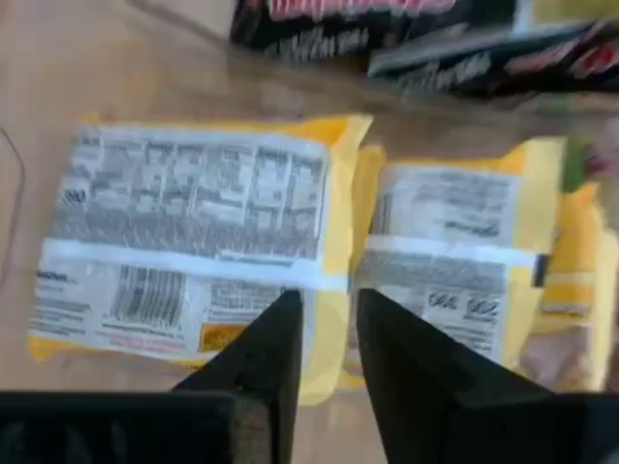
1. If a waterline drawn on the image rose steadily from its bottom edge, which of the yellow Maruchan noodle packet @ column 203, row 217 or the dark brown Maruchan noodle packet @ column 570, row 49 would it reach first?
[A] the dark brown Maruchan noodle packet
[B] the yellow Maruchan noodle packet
B
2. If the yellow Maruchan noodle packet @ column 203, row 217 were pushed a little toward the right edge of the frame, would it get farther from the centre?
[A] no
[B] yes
A
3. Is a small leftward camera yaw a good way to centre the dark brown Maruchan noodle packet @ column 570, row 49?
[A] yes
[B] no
B
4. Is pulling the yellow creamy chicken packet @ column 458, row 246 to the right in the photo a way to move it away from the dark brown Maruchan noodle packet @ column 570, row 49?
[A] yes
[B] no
B
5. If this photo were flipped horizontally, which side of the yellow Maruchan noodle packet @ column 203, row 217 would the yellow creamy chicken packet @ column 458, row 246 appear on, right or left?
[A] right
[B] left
B
